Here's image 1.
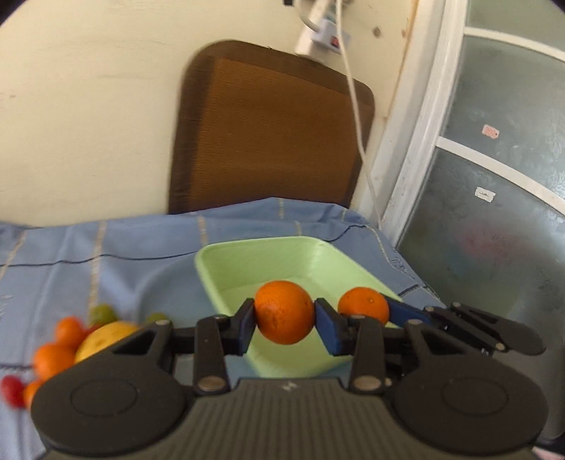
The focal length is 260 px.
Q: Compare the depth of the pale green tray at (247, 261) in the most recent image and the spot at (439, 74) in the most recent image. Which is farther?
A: spot at (439, 74) in the most recent image
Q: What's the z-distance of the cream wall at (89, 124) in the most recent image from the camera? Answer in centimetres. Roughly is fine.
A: 26
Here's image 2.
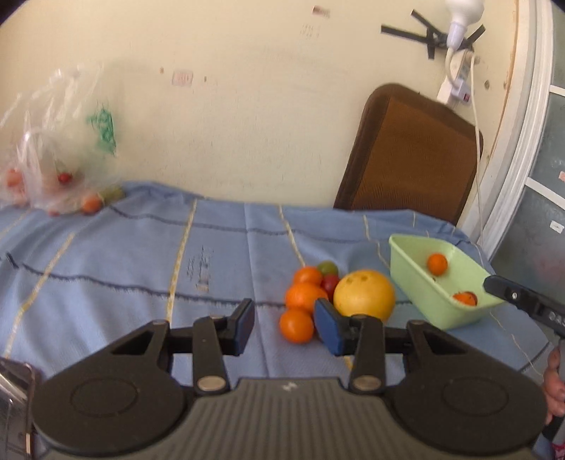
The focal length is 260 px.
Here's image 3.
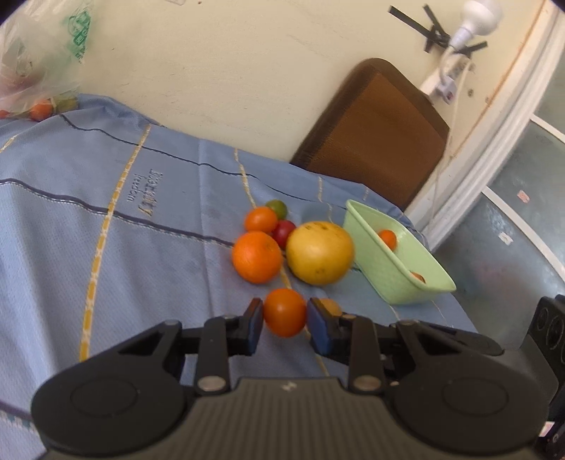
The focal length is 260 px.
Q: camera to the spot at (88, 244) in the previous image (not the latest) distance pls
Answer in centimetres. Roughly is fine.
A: 25
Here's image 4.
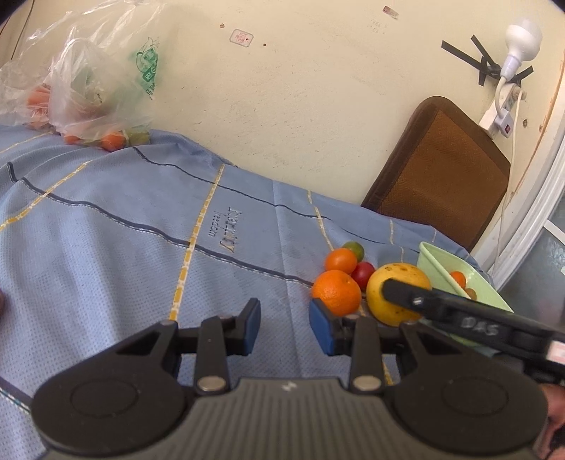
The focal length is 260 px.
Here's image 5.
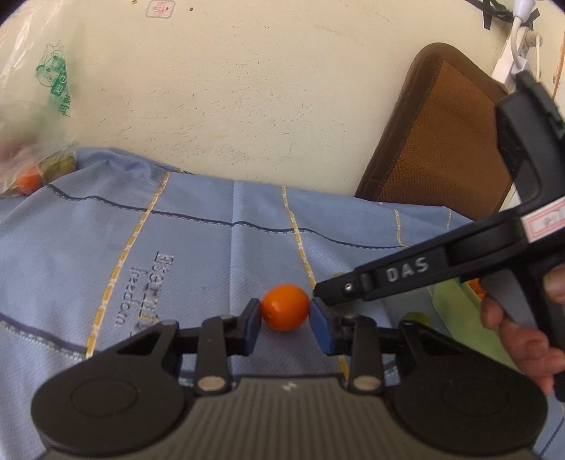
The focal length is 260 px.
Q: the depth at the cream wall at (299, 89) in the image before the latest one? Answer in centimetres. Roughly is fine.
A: 37
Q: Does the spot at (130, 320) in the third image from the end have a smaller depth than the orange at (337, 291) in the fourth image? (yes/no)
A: Yes.
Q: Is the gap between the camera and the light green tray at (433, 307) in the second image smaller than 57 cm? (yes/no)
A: Yes.
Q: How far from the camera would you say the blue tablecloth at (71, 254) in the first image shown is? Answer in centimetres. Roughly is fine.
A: 26
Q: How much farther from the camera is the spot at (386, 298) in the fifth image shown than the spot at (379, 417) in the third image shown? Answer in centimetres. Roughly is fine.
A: 17
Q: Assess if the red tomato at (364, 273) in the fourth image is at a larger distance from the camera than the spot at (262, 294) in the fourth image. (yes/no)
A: Yes.
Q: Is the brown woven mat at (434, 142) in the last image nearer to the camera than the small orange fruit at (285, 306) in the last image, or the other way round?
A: small orange fruit
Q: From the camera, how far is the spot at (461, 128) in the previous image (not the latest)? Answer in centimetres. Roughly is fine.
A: 39
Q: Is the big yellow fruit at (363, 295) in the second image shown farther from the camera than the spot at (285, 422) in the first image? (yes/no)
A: Yes.
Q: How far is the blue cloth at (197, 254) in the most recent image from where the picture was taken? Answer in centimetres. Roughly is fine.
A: 21
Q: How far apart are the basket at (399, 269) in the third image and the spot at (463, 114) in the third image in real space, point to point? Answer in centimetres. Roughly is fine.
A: 57
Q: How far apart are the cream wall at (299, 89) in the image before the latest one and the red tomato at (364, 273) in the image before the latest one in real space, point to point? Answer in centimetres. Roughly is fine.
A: 31
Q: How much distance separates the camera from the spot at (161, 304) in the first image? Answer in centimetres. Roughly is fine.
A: 24
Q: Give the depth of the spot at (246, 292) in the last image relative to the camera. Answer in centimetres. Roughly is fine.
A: 19
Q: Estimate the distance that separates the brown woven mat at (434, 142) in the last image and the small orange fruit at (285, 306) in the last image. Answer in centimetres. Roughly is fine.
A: 34
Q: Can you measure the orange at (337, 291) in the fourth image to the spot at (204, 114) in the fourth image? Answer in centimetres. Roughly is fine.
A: 35
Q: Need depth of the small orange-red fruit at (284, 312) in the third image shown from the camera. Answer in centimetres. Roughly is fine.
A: 14
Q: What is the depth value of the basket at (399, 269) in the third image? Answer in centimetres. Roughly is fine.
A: 27
